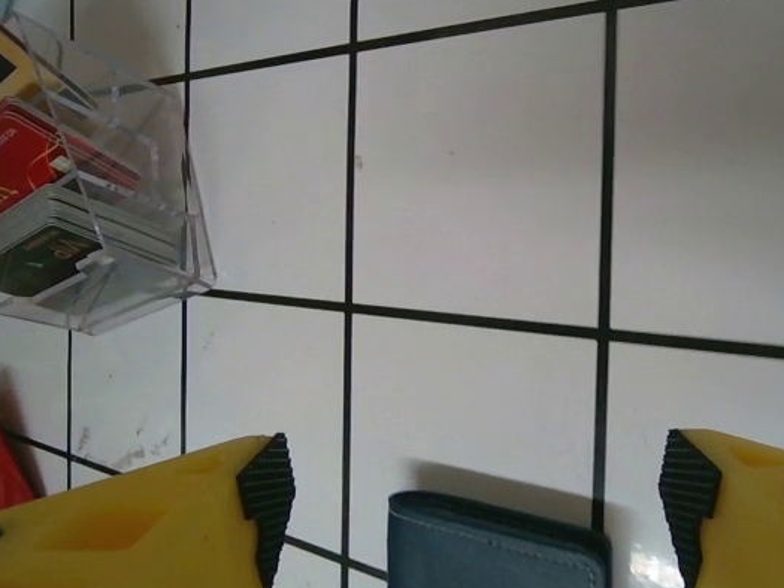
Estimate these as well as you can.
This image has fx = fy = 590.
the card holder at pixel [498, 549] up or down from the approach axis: Down.
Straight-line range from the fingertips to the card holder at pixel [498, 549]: 11 cm.
